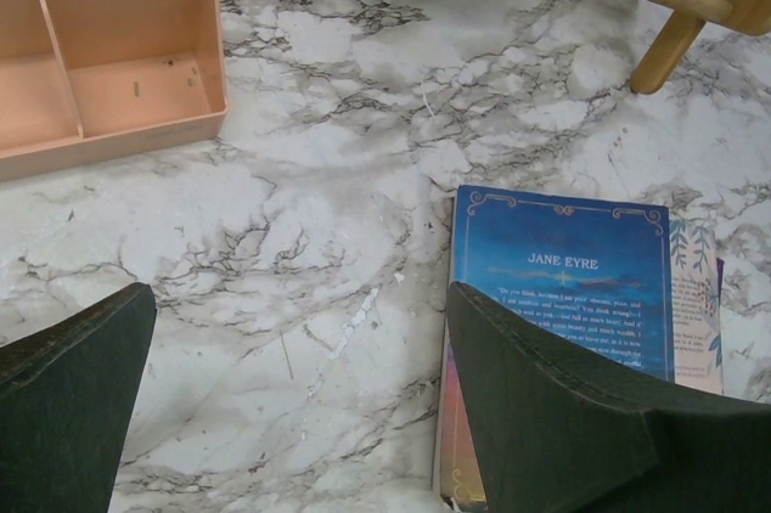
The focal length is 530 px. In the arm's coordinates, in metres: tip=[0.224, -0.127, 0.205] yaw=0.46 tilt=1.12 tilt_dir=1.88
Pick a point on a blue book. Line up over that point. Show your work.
Blue book: at (563, 282)
Where the gripper would land: (215, 322)
Gap right in the picture ≈ 0.222 m
Gap up in the picture ≈ 0.026 m
Picture right, in the arm's axes = (cos(yaw), sin(yaw)) = (cos(0.46), sin(0.46)) = (0.896, 0.444)
Picture up, in the arm's axes = (-sin(yaw), cos(yaw)) = (-0.444, 0.896)
Move = gap right * picture right + gap up * picture up = 0.222 * (0.896, 0.444) + 0.026 * (-0.444, 0.896) = (0.187, 0.122) m
New position = tip + move = (0.224, -0.127) + (0.187, 0.122) = (0.411, -0.005) m
Length of the move = sqrt(0.187^2 + 0.122^2) = 0.223 m
Lined up to begin with (within 0.02 m)? 0.223 >= 0.02, so no
